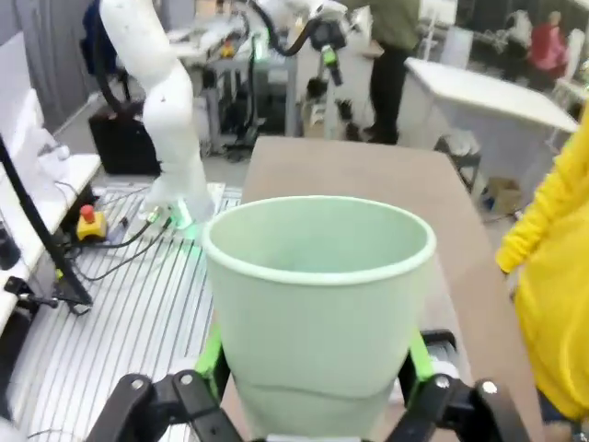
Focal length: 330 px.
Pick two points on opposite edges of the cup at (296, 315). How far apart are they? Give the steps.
Physical size ≈ 6.0 cm
Endpoints: (216, 315), (419, 315)
Size in pixels = 419 − 216 = 203 px
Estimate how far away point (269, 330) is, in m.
0.081
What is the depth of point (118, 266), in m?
0.765
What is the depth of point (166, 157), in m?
0.728
